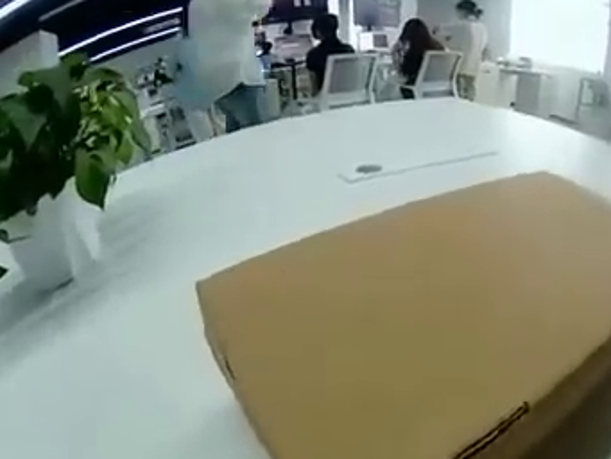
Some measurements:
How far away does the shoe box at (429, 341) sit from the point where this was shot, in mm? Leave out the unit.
118

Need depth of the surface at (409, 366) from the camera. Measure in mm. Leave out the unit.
110

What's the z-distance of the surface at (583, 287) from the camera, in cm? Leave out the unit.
12.9

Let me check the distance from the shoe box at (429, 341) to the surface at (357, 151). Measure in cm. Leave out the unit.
60.7

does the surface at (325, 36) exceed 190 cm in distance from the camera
Yes.

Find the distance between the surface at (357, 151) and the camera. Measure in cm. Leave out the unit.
69.4

